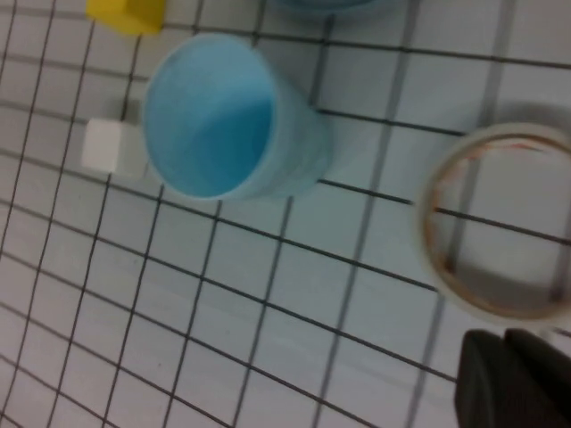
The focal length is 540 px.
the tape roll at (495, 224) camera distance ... 11.0 inches
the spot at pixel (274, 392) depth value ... 12.8 inches
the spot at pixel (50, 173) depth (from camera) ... 16.8 inches
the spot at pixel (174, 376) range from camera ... 14.1 inches
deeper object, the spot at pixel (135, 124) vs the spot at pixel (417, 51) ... the spot at pixel (135, 124)
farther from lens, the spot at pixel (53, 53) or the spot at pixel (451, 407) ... the spot at pixel (53, 53)
